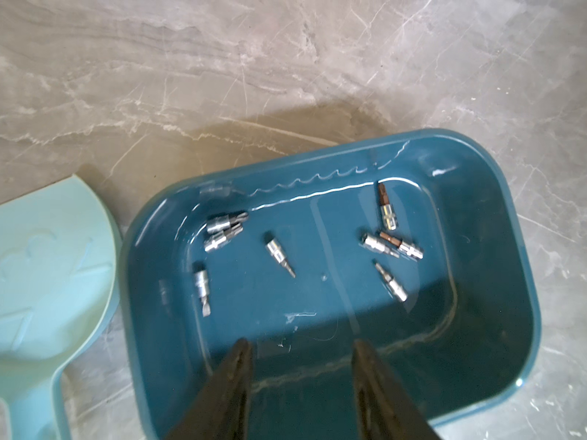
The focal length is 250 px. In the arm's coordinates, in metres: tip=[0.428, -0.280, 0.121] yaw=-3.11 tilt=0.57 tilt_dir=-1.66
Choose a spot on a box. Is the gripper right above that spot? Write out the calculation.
Box: at (479, 343)
Going straight down, the gripper lands at: (288, 291)
Offset right in the image ≈ 0.140 m
Offset up in the image ≈ -0.030 m
Image right, in the arm's axes = (cos(yaw), sin(yaw)) = (cos(-3.11), sin(-3.11)) = (-1.000, -0.032)
Image up, in the arm's axes = (-sin(yaw), cos(yaw)) = (0.032, -1.000)
Move = offset right * image right + offset up * image up = 0.140 * (-1.000, -0.032) + (-0.030) * (0.032, -1.000) = (-0.141, 0.026) m
Target = tip + move = (0.428, -0.280) + (-0.141, 0.026) = (0.287, -0.254) m
Distance to move = sqrt((-0.141)^2 + 0.026^2) = 0.143 m
Lined up (within 0.02 m)? 0.143 >= 0.02, so no
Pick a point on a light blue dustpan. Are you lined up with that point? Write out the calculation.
Light blue dustpan: at (20, 282)
Going straight down, the gripper lands at: (288, 291)
Offset right in the image ≈ -0.212 m
Offset up in the image ≈ 0.010 m
Image right, in the arm's axes = (cos(yaw), sin(yaw)) = (cos(-3.11), sin(-3.11)) = (-1.000, -0.032)
Image up, in the arm's axes = (-sin(yaw), cos(yaw)) = (0.032, -1.000)
Move = offset right * image right + offset up * image up = -0.212 * (-1.000, -0.032) + 0.010 * (0.032, -1.000) = (0.212, -0.003) m
Target = tip + move = (0.428, -0.280) + (0.212, -0.003) = (0.640, -0.283) m
Distance to move = sqrt(0.212^2 + (-0.003)^2) = 0.212 m
Lined up (within 0.02 m)? 0.212 >= 0.02, so no
